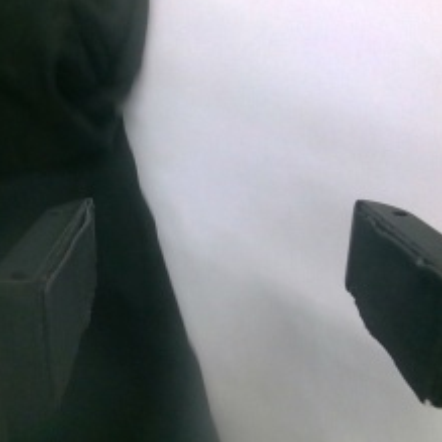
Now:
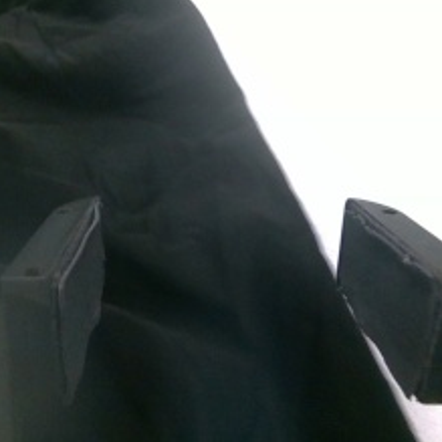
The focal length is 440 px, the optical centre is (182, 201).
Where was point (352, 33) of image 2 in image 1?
[415, 101]
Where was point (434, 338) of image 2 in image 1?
on the gripper
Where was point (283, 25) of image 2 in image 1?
[329, 85]
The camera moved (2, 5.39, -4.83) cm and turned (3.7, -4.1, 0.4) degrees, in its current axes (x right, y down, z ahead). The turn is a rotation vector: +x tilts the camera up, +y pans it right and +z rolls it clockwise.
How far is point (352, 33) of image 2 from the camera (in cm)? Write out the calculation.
Same point in image 1: (415, 101)
Lens distortion: small
Without the rotation = (415, 101) rotated by (-3.7, 4.1, -0.4) degrees = (453, 125)
Disparity in x = 453 - 352 = 101 px
Pixels from centre = 453 - 182 = 271 px
Depth = (focal length × move right - pixels from centre × move ahead) / disparity = (440 × 2 - 271 × (-4.83)) / 101 = (880 - (-1308.93)) / 101 = 2188.93 / 101 = 21.7 cm
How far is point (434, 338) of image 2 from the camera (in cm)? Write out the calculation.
Same point in image 1: it moves with the camera, so can't triangulate
Depth by eye ≈ 6.9 cm
